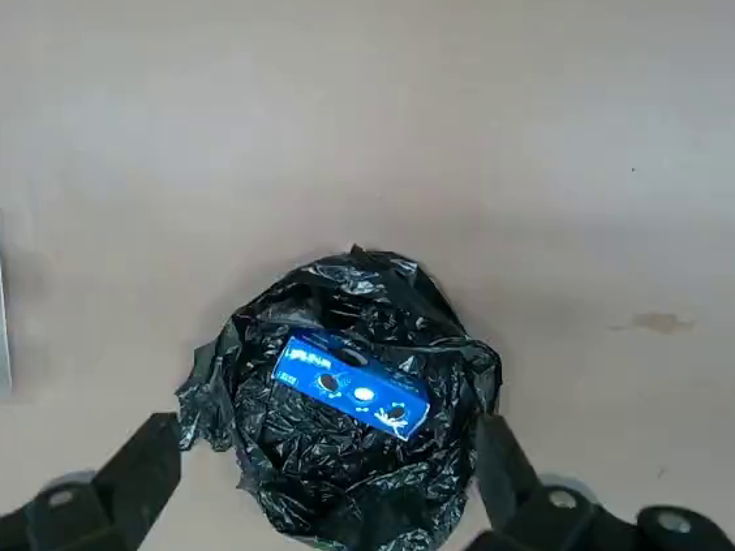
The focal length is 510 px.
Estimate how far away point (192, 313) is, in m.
0.61
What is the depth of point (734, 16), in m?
0.56
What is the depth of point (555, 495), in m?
0.10
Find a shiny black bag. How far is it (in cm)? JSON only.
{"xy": [343, 486], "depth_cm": 63.6}
